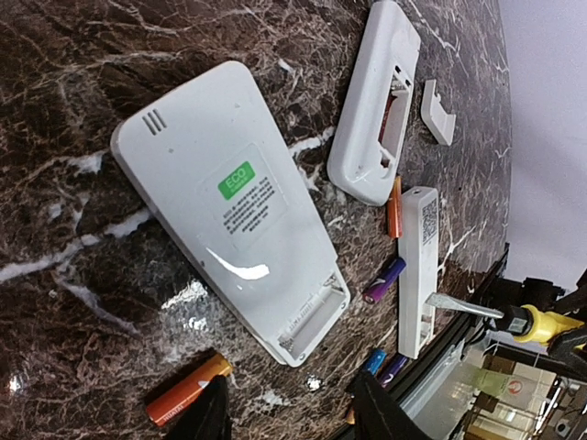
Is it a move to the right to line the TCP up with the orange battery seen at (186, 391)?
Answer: Nope
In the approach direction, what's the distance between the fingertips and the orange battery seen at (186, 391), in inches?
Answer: Around 0.5 in forward.
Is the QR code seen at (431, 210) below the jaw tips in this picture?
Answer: Nope.
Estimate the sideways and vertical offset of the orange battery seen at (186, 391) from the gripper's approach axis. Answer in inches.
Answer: It's 1.7 in left and 1.0 in down in the gripper's frame.
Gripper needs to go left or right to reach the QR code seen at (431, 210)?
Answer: right
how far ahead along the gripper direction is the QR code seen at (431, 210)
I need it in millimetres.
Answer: 133 mm ahead.
